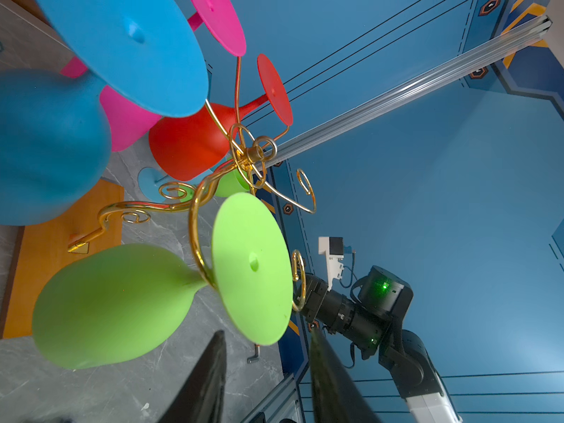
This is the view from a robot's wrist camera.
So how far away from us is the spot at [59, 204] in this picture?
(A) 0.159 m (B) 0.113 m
(A) 0.159 m
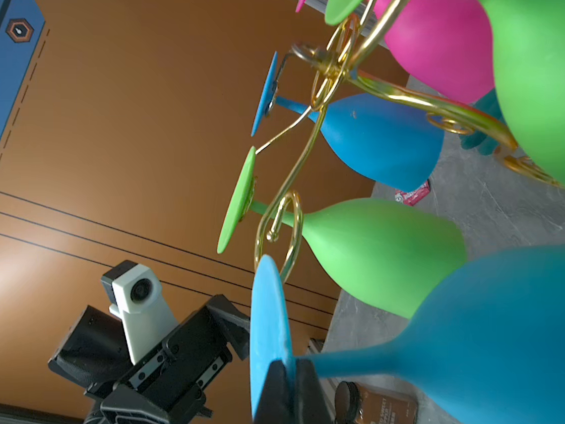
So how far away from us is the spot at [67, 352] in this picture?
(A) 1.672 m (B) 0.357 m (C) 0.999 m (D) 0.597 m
(B) 0.357 m
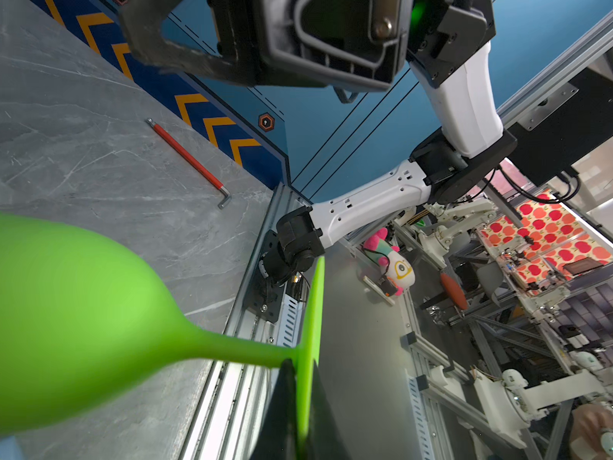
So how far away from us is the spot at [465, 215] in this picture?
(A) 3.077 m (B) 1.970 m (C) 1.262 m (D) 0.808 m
(C) 1.262 m
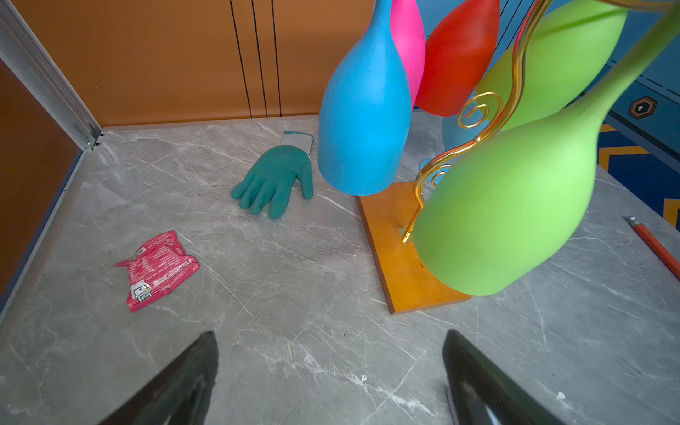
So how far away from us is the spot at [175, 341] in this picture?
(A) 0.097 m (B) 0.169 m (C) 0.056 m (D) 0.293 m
(D) 0.293 m
